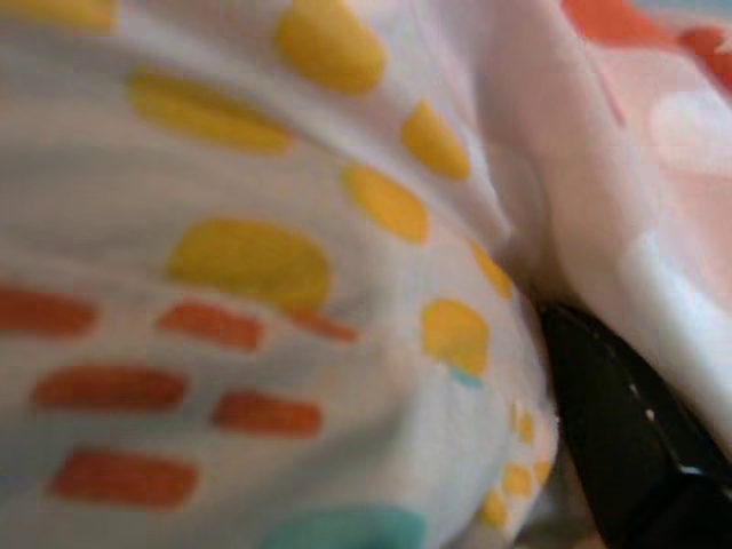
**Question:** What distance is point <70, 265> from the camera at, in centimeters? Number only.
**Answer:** 5.7

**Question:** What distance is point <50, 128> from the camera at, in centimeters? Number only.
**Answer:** 7.0

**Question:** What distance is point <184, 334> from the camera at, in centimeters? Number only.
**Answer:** 6.6

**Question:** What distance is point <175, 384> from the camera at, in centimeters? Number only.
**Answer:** 6.5

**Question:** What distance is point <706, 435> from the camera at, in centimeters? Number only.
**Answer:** 6.8

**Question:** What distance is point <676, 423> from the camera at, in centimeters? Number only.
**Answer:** 6.8

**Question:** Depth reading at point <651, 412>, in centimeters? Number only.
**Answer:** 6.9

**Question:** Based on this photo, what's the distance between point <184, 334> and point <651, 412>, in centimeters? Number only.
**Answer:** 6.9

